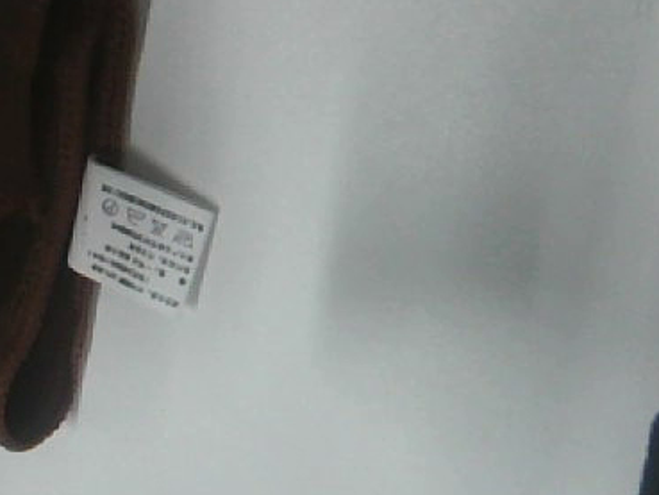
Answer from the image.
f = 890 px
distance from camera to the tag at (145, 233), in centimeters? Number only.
18.8
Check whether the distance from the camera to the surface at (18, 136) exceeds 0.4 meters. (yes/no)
No
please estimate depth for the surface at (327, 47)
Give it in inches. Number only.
6.5
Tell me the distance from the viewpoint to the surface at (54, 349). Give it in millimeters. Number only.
202
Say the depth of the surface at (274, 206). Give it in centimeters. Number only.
17.8
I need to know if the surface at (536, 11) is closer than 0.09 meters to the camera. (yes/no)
No
